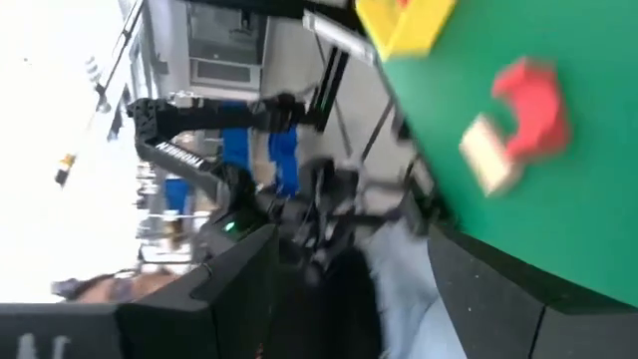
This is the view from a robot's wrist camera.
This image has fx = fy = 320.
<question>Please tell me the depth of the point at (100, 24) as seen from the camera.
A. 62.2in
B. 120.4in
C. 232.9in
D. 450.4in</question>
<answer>B</answer>
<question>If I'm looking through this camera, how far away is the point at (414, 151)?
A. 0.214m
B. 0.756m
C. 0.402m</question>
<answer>C</answer>
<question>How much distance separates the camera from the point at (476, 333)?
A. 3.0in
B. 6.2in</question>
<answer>A</answer>
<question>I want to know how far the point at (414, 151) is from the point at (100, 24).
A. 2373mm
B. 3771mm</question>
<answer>B</answer>
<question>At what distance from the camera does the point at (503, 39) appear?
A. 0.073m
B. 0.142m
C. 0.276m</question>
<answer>C</answer>
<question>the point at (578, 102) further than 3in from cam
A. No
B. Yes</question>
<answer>B</answer>
